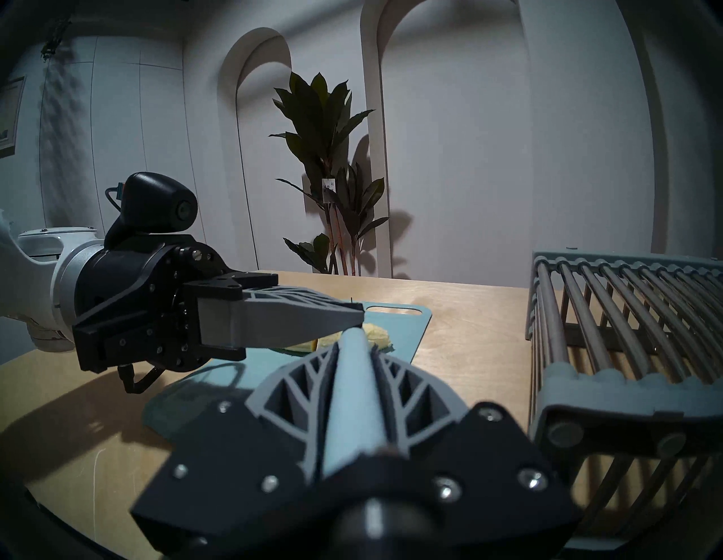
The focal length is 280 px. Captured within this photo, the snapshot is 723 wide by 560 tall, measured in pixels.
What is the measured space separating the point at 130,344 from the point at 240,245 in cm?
238.5

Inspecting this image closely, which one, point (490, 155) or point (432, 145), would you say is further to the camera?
point (432, 145)

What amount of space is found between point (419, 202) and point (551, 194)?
2.246ft

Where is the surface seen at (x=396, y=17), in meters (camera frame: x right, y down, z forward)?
(0.217, -1.490, 1.313)

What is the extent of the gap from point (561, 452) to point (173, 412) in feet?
0.822

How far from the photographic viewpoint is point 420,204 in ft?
5.142

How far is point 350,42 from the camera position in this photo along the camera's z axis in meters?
1.303

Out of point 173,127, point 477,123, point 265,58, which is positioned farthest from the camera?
point 173,127

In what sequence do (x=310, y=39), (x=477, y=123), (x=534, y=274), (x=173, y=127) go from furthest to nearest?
(x=173, y=127) → (x=310, y=39) → (x=477, y=123) → (x=534, y=274)

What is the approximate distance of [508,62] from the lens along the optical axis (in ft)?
3.704

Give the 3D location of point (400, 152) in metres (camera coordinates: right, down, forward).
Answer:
(0.247, -0.737, 1.544)

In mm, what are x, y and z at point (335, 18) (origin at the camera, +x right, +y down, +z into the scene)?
(-122, -1460, 1295)

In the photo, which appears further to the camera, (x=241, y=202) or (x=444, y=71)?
(x=241, y=202)

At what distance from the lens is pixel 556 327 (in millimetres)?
115

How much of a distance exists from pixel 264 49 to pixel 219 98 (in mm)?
504

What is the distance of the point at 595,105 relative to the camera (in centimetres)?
87.4

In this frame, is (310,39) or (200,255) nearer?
(200,255)

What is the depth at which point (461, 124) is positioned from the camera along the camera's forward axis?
52.54 inches

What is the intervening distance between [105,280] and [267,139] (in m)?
2.211

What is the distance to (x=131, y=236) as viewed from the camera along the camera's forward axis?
153mm

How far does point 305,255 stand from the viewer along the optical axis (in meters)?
1.523

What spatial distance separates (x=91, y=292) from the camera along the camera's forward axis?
141 millimetres

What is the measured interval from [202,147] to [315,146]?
4.643 ft
